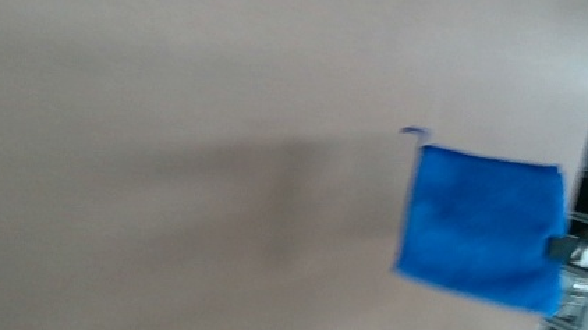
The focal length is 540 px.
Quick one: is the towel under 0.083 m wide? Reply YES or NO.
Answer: NO
